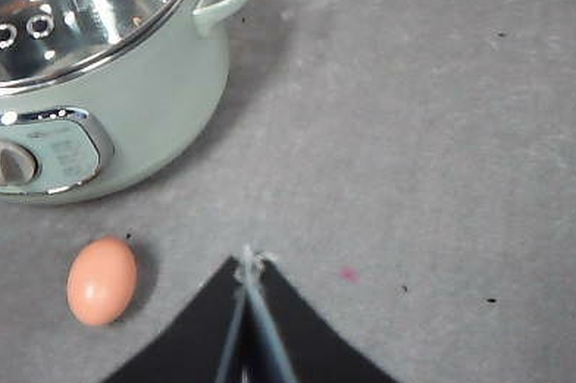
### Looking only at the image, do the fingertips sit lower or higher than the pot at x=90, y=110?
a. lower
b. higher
a. lower

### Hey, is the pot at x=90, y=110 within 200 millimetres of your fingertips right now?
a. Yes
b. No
b. No

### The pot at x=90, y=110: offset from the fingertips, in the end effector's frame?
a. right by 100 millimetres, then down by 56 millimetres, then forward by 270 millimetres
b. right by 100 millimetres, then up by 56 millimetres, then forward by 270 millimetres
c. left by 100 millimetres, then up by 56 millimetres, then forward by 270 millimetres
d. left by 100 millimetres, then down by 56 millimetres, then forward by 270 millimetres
d. left by 100 millimetres, then down by 56 millimetres, then forward by 270 millimetres

